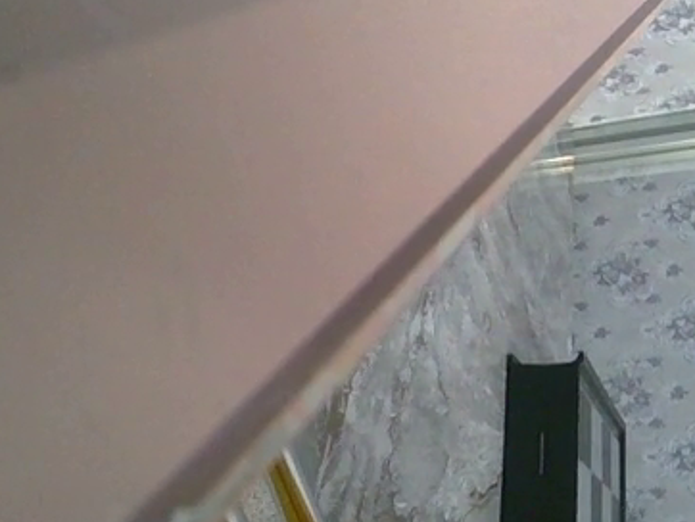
- nearer the camera? point column 615, row 123 or point column 440, row 332
= point column 440, row 332
- Could you estimate how far point column 356, row 480 is from the camera (cm)? Digits only.
= 24.8
- Say how far point column 642, row 219 is from point column 484, row 430. (Unit: cm) Digits only.
= 41.9
- What's the z-distance of point column 484, row 430 from the camera (cm)? Digits only.
= 38.2
- Distance of point column 440, row 332 relative to point column 356, row 480 (cm)? Digits only.
= 10.2
- Distance of point column 586, row 238 from camera < 58 centimeters?
= no
